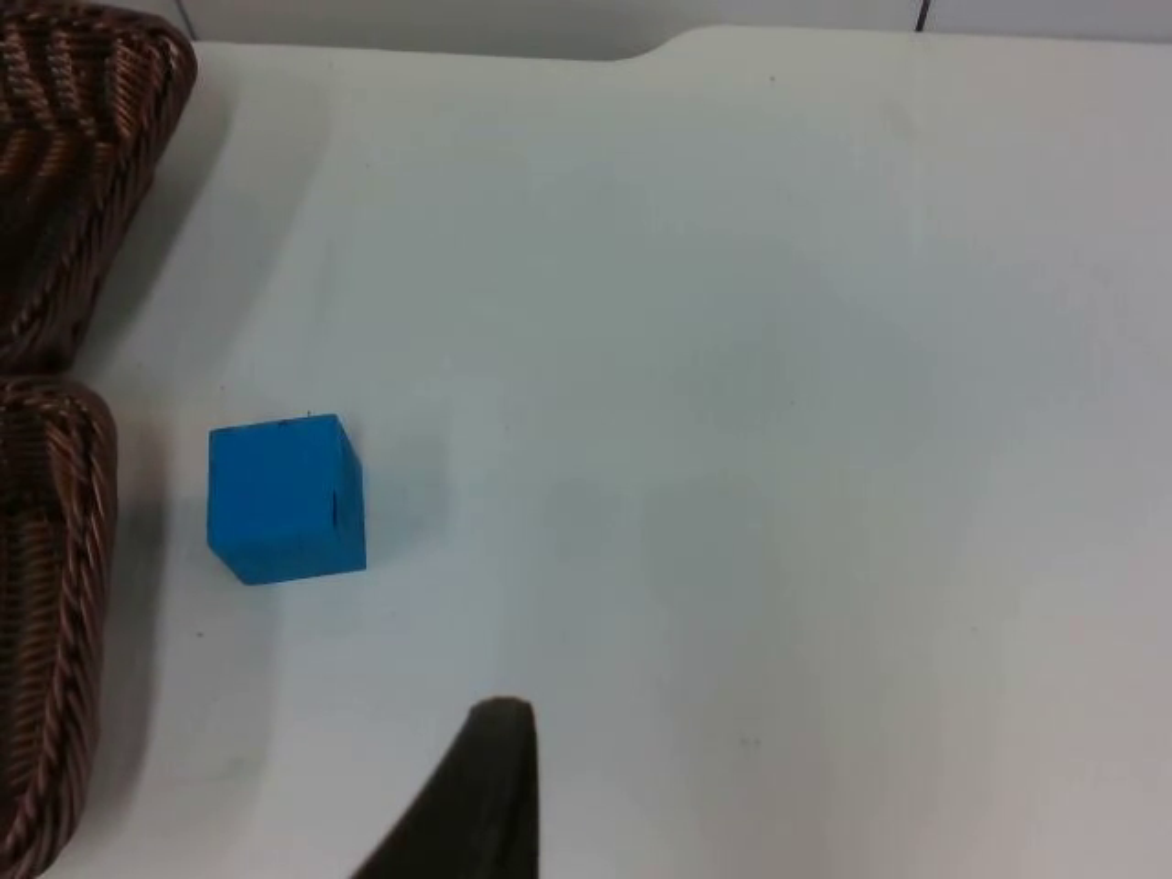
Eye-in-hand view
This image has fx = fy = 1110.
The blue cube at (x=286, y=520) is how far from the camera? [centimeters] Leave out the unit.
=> 42.6
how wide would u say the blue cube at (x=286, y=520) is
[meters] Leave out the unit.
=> 0.064
